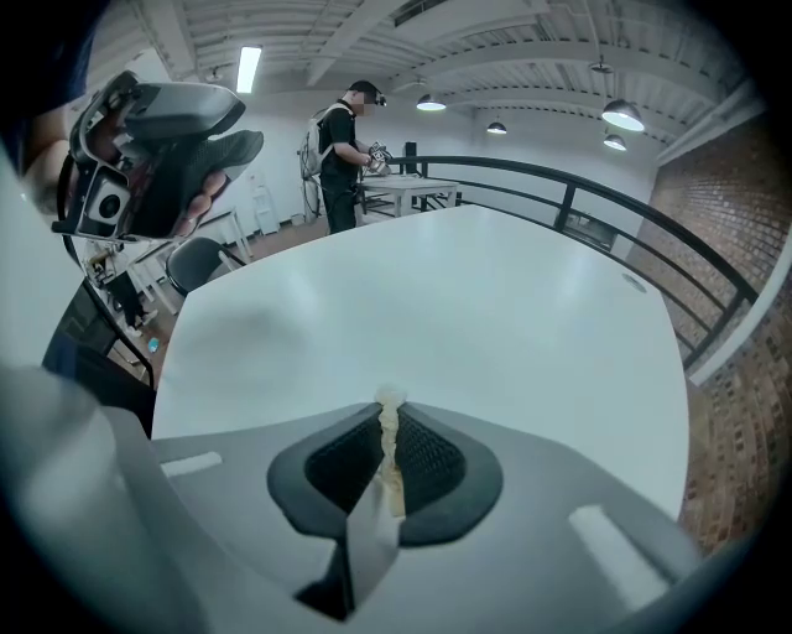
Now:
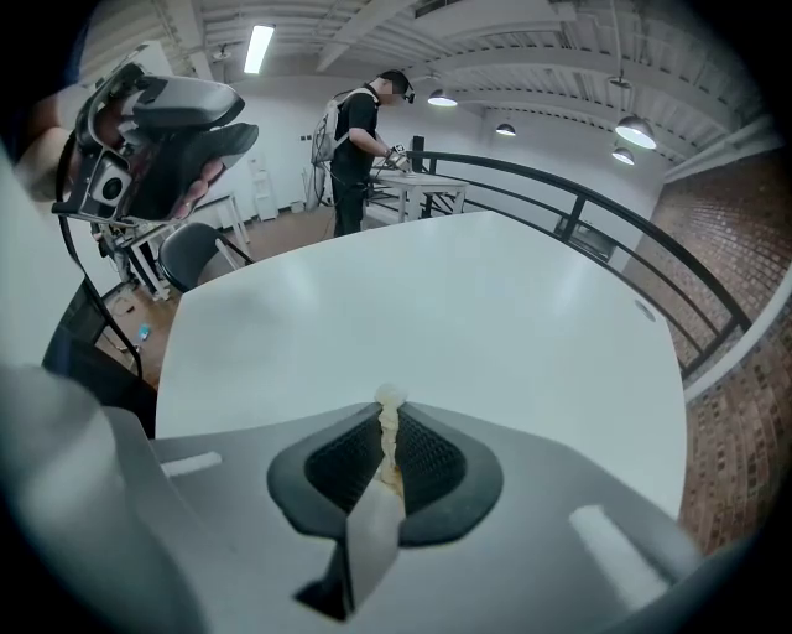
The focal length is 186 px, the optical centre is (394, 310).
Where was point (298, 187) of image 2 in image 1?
[297, 200]
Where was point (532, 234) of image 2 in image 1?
[512, 221]
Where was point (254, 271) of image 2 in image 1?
[251, 271]
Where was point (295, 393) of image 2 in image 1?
[268, 355]
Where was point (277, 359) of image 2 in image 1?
[259, 333]
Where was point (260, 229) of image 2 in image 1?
[262, 242]
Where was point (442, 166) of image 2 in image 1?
[434, 169]
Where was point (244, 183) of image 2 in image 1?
[244, 199]
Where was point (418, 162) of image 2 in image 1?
[412, 168]
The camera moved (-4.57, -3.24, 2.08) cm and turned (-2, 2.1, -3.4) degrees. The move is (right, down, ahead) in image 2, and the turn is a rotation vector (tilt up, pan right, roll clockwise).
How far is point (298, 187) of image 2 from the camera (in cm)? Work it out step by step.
In image 1: (297, 200)
Lens distortion: too large to triangulate
Depth ~ 286.7 cm
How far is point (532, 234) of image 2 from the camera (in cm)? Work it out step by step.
In image 1: (512, 221)
Lens distortion: too large to triangulate
Depth ~ 38.0 cm
